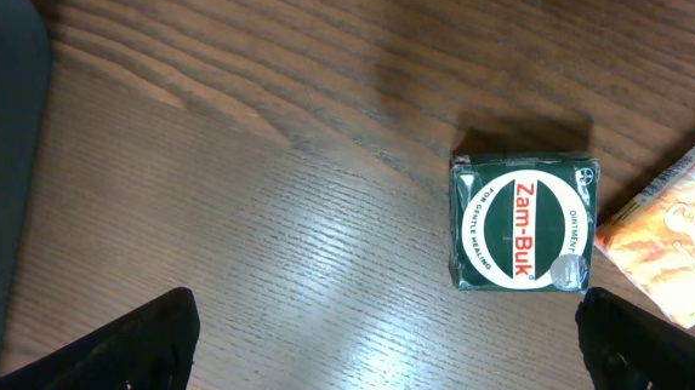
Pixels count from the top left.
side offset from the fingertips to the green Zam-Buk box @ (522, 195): right by 6.1cm
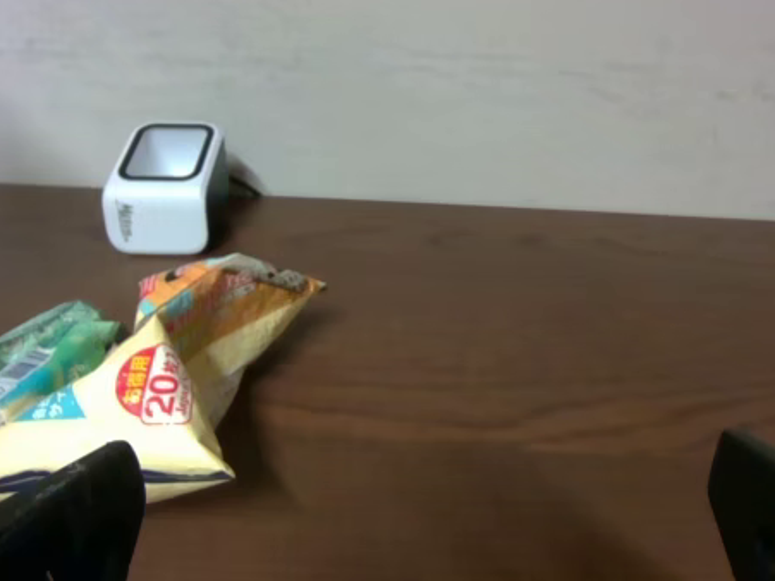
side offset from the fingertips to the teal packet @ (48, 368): left by 19.2cm
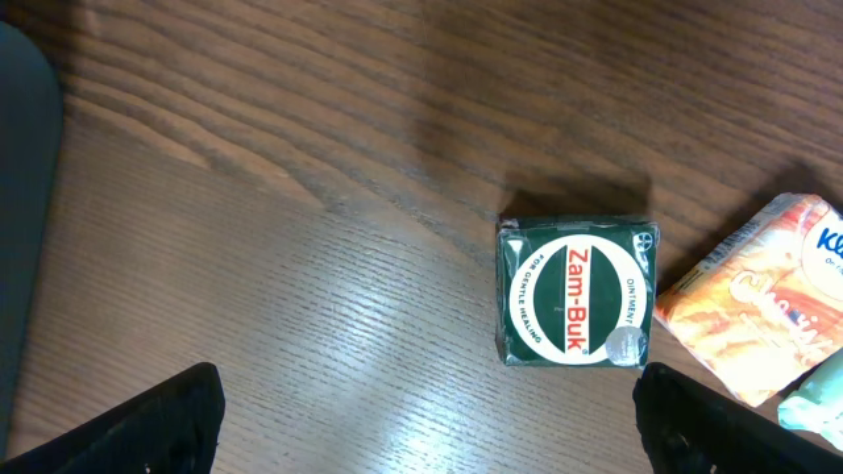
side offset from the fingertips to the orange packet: right by 12.9cm
